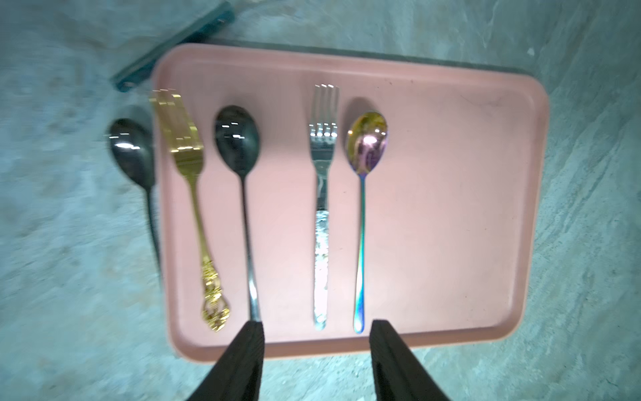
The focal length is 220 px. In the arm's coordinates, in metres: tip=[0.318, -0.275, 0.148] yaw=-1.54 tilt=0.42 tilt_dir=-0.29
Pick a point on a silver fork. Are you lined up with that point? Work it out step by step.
Silver fork: at (323, 208)
Where the gripper would land: (299, 243)
Offset right in the image ~ 0.025 m
Offset up in the image ~ 0.034 m
Image right, in the arm's axes = (cos(yaw), sin(yaw)) = (cos(-1.54), sin(-1.54)) = (0.031, -1.000)
Image up, in the arm's axes = (-sin(yaw), cos(yaw)) = (1.000, 0.031)
Move = offset right * image right + offset up * image up = 0.025 * (0.031, -1.000) + 0.034 * (1.000, 0.031) = (0.035, -0.024) m
New position = tip + move = (0.318, -0.275) + (0.035, -0.024) = (0.353, -0.299) m
Length of the move = sqrt(0.035**2 + (-0.024)**2) = 0.042 m
Lined up (within 0.02 m)? 0.042 >= 0.02, so no
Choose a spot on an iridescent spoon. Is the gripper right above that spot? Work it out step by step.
Iridescent spoon: at (366, 146)
Where the gripper would land: (299, 243)
Offset right in the image ~ 0.064 m
Offset up in the image ~ 0.091 m
Image right, in the arm's axes = (cos(yaw), sin(yaw)) = (cos(-1.54), sin(-1.54)) = (0.031, -1.000)
Image up, in the arm's axes = (-sin(yaw), cos(yaw)) = (1.000, 0.031)
Move = offset right * image right + offset up * image up = 0.064 * (0.031, -1.000) + 0.091 * (1.000, 0.031) = (0.093, -0.061) m
New position = tip + move = (0.318, -0.275) + (0.093, -0.061) = (0.411, -0.336) m
Length of the move = sqrt(0.093**2 + (-0.061)**2) = 0.111 m
Lined up (within 0.02 m)? 0.111 >= 0.02, so no
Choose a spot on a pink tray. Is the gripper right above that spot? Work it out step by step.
Pink tray: at (451, 208)
Where the gripper would land: (299, 243)
Offset right in the image ~ 0.169 m
Offset up in the image ~ 0.032 m
Image right, in the arm's axes = (cos(yaw), sin(yaw)) = (cos(-1.54), sin(-1.54)) = (0.031, -1.000)
Image up, in the arm's axes = (-sin(yaw), cos(yaw)) = (1.000, 0.031)
Move = offset right * image right + offset up * image up = 0.169 * (0.031, -1.000) + 0.032 * (1.000, 0.031) = (0.037, -0.168) m
New position = tip + move = (0.318, -0.275) + (0.037, -0.168) = (0.355, -0.443) m
Length of the move = sqrt(0.037**2 + (-0.168)**2) = 0.172 m
Lined up (within 0.02 m)? 0.172 >= 0.02, so no
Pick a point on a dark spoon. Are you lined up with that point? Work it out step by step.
Dark spoon: at (237, 139)
Where the gripper would land: (299, 243)
Offset right in the image ~ -0.053 m
Offset up in the image ~ 0.095 m
Image right, in the arm's axes = (cos(yaw), sin(yaw)) = (cos(-1.54), sin(-1.54)) = (0.031, -1.000)
Image up, in the arm's axes = (-sin(yaw), cos(yaw)) = (1.000, 0.031)
Move = offset right * image right + offset up * image up = -0.053 * (0.031, -1.000) + 0.095 * (1.000, 0.031) = (0.093, 0.056) m
New position = tip + move = (0.318, -0.275) + (0.093, 0.056) = (0.411, -0.219) m
Length of the move = sqrt(0.093**2 + 0.056**2) = 0.109 m
Lined up (within 0.02 m)? 0.109 >= 0.02, so no
